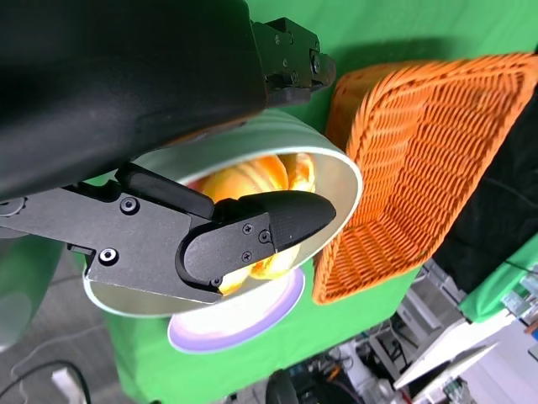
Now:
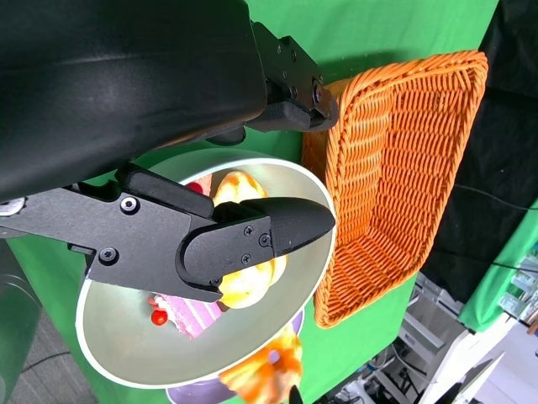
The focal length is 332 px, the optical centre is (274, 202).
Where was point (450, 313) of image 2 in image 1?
[451, 300]
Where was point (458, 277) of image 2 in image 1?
[467, 268]
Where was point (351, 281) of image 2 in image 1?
[354, 264]
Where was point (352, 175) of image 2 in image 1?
[373, 162]
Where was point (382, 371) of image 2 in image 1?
[376, 337]
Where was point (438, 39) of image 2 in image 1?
[495, 27]
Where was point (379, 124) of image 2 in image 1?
[411, 113]
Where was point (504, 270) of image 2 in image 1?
[515, 270]
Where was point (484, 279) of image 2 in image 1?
[492, 275]
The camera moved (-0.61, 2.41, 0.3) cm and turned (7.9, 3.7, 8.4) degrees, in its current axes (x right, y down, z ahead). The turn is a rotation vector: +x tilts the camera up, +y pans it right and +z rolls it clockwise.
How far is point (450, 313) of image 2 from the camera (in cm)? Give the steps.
Match in image 1: (451, 300)
Lens distortion: small
Without the rotation = (451, 300) rotated by (-7.9, -3.7, -8.4) degrees = (447, 321)
Parallax in y = 321 - 313 = 8 px, too small to triangulate
Estimated depth ≈ 102.9 cm
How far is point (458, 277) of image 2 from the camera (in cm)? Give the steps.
Match in image 1: (467, 268)
Lens distortion: small
Without the rotation = (467, 268) rotated by (-7.9, -3.7, -8.4) degrees = (456, 286)
Parallax in y = 286 - 277 = 9 px, too small to triangulate
Estimated depth ≈ 96.4 cm
